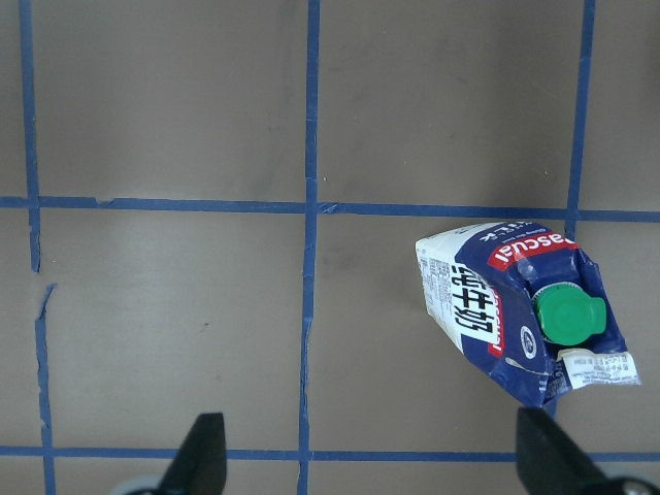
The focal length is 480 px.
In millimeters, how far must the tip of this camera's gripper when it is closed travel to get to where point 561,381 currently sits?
142

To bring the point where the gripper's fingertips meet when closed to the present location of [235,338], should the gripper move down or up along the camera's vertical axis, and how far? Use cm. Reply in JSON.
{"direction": "down", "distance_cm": 2.7}

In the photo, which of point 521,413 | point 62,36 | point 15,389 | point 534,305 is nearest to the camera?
point 521,413

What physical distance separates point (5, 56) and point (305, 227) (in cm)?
29.2

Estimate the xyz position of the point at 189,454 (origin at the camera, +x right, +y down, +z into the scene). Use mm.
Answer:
(-36, 52, 120)

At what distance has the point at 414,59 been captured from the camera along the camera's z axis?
41.1cm

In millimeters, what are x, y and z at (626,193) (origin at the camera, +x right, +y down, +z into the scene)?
(266, -49, 433)

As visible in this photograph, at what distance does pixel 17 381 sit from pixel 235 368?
20.4 centimetres

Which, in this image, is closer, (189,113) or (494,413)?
(189,113)

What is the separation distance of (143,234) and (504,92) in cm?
34.1

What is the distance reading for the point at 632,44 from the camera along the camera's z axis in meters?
0.414

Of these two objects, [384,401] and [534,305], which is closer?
[534,305]

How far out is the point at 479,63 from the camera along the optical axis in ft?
1.356

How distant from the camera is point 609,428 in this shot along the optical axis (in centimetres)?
46.6

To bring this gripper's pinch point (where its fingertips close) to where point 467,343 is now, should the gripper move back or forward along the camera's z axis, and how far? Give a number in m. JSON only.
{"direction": "forward", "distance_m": 0.169}

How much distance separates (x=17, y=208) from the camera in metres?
0.422

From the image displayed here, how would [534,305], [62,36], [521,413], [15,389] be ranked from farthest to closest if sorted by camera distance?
[15,389]
[62,36]
[534,305]
[521,413]

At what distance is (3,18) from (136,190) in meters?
0.178

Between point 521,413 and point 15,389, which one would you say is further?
point 15,389

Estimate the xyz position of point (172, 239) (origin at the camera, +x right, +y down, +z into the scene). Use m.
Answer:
(-0.143, -0.007, 0.429)

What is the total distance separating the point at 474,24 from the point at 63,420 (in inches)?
20.36

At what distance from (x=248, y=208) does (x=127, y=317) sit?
0.491 feet

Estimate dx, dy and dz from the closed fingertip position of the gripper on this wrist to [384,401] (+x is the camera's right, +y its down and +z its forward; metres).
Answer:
(0.038, 0.089, 0.296)

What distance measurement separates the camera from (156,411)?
1.484 ft

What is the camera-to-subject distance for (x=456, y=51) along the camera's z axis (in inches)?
16.19

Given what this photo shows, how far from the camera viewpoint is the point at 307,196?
426 mm

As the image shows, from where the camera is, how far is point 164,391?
0.449 metres
